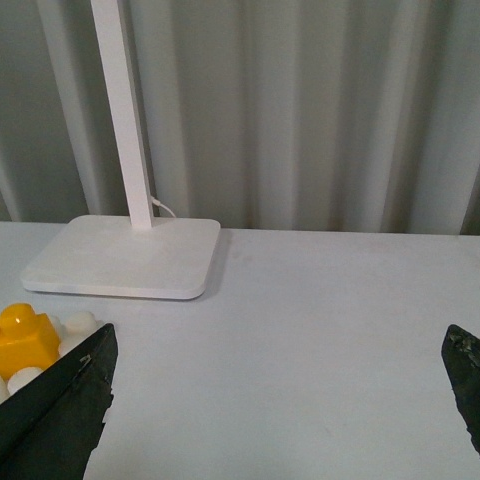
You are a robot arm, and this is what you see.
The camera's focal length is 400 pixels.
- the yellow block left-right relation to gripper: left
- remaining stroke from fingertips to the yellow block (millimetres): 137
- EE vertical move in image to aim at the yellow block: down
